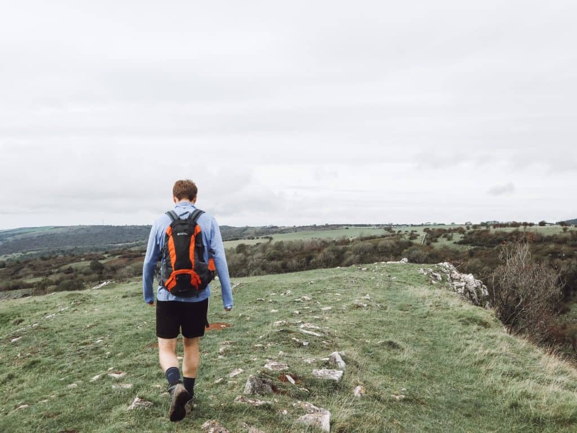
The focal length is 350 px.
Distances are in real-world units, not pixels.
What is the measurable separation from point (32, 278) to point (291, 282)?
188ft

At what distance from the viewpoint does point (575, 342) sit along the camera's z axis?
25719mm

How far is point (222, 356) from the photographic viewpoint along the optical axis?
7391mm

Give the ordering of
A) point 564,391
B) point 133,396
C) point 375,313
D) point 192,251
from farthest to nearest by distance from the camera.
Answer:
point 375,313 > point 564,391 > point 133,396 > point 192,251

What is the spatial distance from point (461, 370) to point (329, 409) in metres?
4.55

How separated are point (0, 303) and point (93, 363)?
1908 cm

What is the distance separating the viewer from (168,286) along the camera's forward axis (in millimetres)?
4293

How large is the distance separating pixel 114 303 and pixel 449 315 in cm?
1469

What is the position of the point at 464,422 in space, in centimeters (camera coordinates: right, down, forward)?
(278, 326, 557)

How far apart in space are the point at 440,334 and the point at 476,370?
2.91m

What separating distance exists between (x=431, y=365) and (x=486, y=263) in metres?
41.3

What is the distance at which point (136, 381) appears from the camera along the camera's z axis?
5.91 m

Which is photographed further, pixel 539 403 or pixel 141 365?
pixel 141 365

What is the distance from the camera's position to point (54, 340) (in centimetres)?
953

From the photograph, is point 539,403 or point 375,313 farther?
point 375,313

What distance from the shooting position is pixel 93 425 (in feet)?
14.6

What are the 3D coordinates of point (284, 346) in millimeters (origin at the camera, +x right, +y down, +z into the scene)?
(-94, 2898, 7840)

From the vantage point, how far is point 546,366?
26.4 feet

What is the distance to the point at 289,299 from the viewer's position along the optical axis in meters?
15.0

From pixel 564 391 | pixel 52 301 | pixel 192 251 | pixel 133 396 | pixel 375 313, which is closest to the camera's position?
pixel 192 251

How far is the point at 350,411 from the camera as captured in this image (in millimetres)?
4797

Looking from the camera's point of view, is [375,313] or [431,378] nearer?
[431,378]

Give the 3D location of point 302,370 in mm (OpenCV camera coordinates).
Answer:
(242, 2700, 6156)
